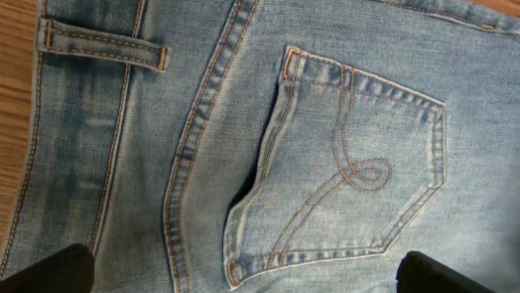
The alignment correction needed for the denim near x=297, y=121 in the tool frame is 2.7 centimetres right and 0.9 centimetres up.
With respect to the fingers, the pocket near x=351, y=171 is located on the right.
The camera is separated from the pocket near x=351, y=171 by 20.5 centimetres.
